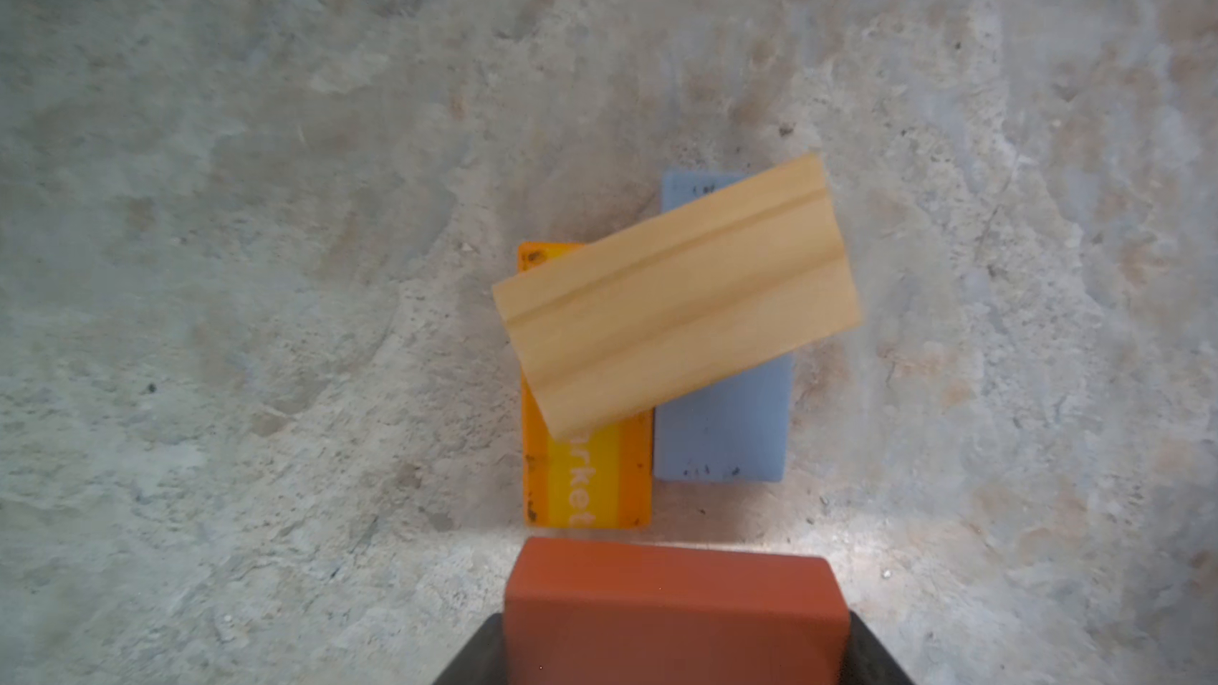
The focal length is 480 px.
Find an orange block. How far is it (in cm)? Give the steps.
Location: (652, 638)
Endpoints: (504, 627), (843, 652)
Size in the image = sqrt((843 - 504)**2 + (652 - 627)**2) = 340 px
True size ~ 6.0 cm
Distance = focal length * true size / size in the image = 480 * 6.0 / 340 = 8.5 cm
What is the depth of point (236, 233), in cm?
10.9
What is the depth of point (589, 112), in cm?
10.6
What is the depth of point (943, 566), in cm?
12.8
